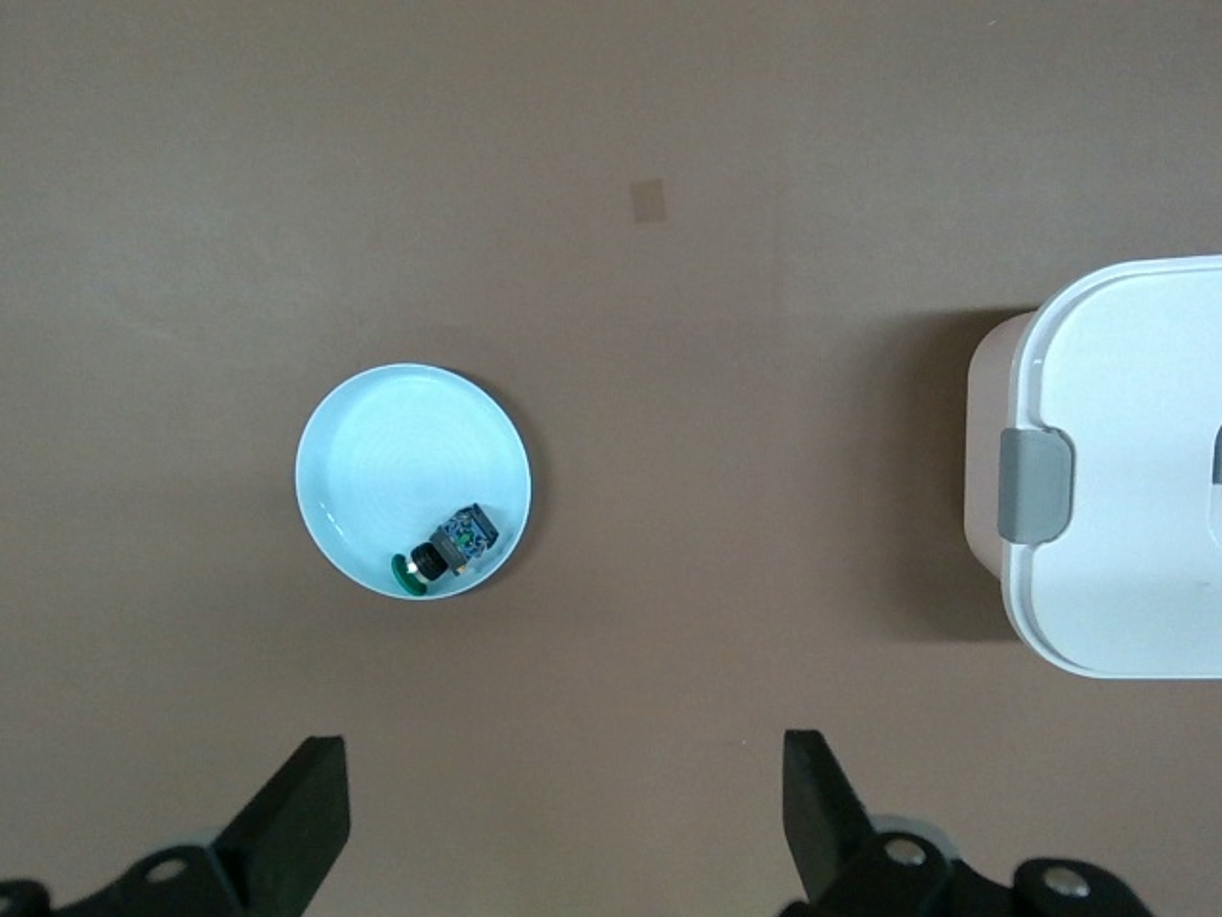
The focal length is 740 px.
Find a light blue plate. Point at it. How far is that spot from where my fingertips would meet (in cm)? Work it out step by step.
Where the fingertips would meet: at (570, 746), depth ≈ 16.4 cm
Light blue plate: at (409, 444), depth ≈ 58.1 cm
Forward = object depth - fingertip depth = 58.1 - 16.4 = 41.7 cm
Right of the fingertips ≈ -15.3 cm
Down from the fingertips ≈ -8.0 cm
Total distance = sqrt(forward^2 + right^2 + down^2) = sqrt(41.7^2 + (-15.3)^2 + (-8.0)^2) = 45.1 cm
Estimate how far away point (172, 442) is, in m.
0.598
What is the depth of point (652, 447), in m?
0.575
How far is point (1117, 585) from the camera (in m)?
0.425
